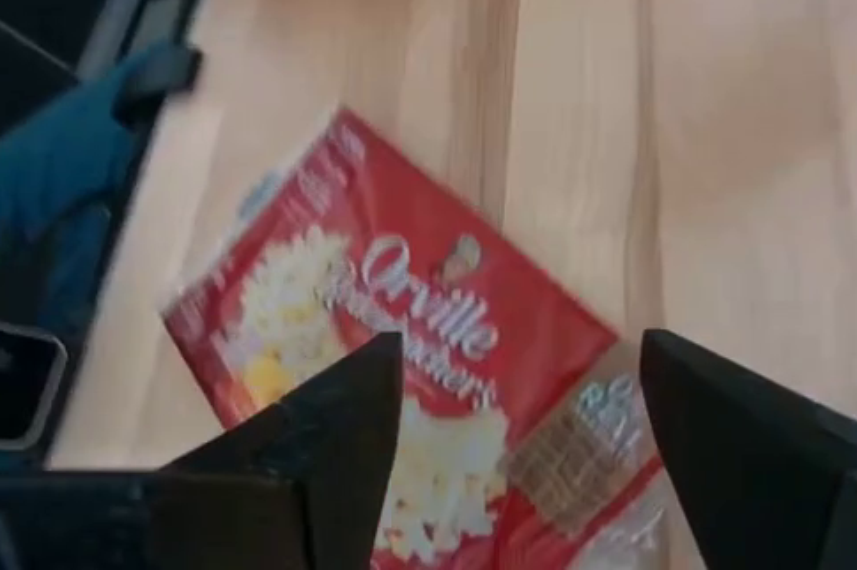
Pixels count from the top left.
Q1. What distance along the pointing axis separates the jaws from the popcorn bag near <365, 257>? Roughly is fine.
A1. Around 7 cm.

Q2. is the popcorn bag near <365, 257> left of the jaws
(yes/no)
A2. Yes.

